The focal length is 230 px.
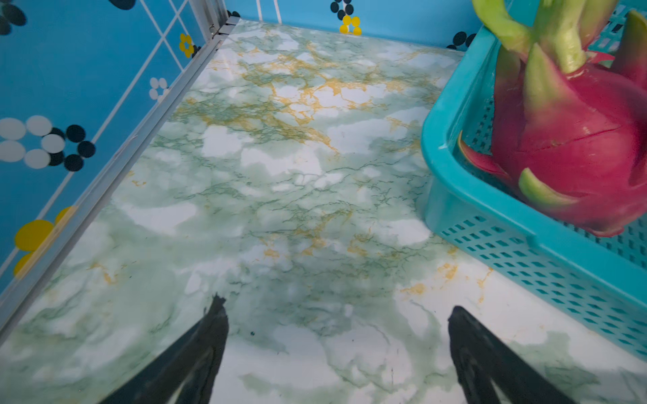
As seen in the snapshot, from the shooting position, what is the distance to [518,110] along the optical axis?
0.185m

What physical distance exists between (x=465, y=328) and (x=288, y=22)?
18.32 inches

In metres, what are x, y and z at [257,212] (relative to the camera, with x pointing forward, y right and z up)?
(0.208, -0.070, -0.020)

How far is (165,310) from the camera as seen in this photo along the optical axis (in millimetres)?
168

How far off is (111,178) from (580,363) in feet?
1.415

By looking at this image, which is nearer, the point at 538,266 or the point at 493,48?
the point at 538,266

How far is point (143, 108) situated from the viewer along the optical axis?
0.282m

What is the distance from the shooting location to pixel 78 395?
5.68 inches

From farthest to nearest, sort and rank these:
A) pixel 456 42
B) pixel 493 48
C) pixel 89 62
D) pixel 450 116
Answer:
pixel 456 42, pixel 89 62, pixel 493 48, pixel 450 116

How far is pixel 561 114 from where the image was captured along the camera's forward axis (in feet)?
0.506

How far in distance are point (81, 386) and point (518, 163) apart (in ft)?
1.143

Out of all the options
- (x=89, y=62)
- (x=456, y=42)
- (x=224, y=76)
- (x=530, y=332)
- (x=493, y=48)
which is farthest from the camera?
(x=456, y=42)

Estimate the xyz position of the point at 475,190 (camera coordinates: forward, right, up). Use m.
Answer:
(0.114, 0.071, 0.000)

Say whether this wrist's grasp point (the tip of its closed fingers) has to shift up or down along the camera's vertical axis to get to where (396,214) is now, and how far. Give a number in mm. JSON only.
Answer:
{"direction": "up", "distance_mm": 29}

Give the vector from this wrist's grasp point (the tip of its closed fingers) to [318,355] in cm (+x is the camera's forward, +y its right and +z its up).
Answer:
(6.3, -1.1, -5.8)

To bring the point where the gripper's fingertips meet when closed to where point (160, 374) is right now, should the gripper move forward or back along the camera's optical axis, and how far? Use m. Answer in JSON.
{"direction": "back", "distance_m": 0.034}

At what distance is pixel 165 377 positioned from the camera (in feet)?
0.207

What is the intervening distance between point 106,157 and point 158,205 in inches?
4.17

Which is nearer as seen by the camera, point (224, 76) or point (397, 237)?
point (397, 237)

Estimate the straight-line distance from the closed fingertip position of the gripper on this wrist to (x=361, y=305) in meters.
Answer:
0.088

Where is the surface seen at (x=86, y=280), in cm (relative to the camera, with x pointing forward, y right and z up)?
(17.7, -19.4, -6.6)

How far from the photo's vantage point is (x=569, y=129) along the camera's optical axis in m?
0.155

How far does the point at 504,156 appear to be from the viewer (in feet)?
0.651

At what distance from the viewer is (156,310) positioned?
0.552 feet

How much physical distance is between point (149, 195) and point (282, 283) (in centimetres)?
15.4

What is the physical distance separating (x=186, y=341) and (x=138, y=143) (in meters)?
0.272

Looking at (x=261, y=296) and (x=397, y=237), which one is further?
(x=397, y=237)
